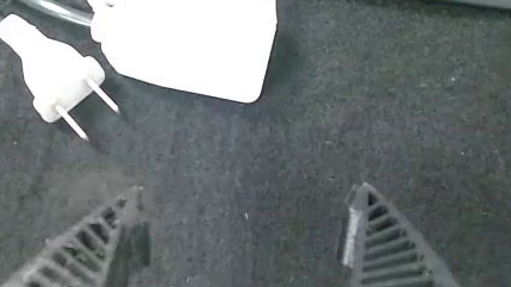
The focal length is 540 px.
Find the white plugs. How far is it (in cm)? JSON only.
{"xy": [48, 72], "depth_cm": 17.3}
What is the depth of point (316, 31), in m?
0.177
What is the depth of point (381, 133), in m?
0.165
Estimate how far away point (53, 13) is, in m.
0.185
